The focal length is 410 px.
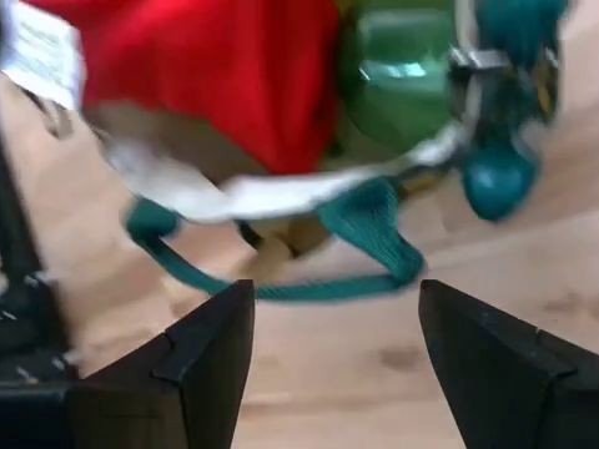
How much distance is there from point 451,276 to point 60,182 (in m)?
0.440

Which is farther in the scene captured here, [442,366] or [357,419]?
[357,419]

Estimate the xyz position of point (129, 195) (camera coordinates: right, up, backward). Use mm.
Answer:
(-171, 29, -408)

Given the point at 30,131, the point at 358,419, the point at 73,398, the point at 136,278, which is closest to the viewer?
the point at 73,398

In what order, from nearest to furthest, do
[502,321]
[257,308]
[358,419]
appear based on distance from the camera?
[502,321] < [358,419] < [257,308]

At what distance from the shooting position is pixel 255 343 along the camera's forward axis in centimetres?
35.1

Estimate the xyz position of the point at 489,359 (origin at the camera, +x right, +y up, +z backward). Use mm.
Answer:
(35, -25, -73)

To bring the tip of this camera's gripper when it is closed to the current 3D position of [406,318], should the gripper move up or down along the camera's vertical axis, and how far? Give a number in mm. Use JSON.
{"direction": "down", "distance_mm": 45}

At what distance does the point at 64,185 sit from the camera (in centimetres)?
46.8

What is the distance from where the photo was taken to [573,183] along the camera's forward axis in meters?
0.208

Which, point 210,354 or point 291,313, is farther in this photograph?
point 291,313

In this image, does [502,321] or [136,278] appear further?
[136,278]

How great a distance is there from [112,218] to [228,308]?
39.1 cm

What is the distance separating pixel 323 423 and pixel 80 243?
1.117 feet

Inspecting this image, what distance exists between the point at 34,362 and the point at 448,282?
0.518 m

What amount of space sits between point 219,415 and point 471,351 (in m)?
0.050

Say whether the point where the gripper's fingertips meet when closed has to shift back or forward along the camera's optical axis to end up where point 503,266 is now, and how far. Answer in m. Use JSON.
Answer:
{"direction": "forward", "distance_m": 0.124}

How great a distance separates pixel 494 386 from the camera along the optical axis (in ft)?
0.235

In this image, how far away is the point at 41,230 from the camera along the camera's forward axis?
0.513 metres

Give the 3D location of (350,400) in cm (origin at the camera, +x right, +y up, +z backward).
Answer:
(3.9, -13.5, -30.8)

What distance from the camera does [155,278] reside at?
40.9 cm

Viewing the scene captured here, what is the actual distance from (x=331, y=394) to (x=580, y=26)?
28.4 cm

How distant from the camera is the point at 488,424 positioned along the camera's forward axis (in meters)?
0.074

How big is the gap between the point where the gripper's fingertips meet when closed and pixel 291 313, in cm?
22.1

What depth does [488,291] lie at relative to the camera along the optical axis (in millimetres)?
240

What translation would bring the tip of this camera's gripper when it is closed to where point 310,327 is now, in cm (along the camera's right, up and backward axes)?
(-0.4, -6.2, -20.7)

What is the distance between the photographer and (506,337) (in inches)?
2.79
